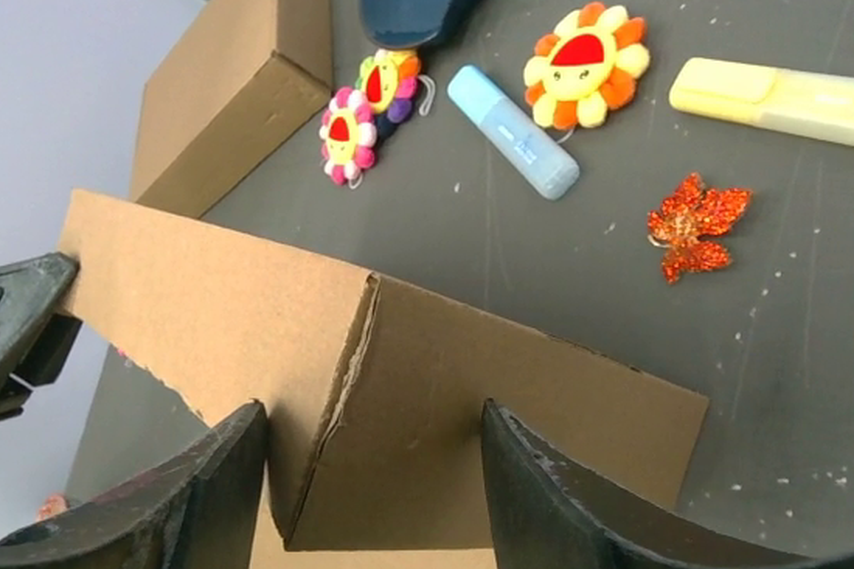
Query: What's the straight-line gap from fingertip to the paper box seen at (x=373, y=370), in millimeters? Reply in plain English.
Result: The Euclidean distance from the gripper fingertips to the paper box seen at (x=373, y=370) is 27 millimeters.
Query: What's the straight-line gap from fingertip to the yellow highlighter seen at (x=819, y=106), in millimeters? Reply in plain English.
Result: The Euclidean distance from the gripper fingertips to the yellow highlighter seen at (x=819, y=106) is 212 millimeters.
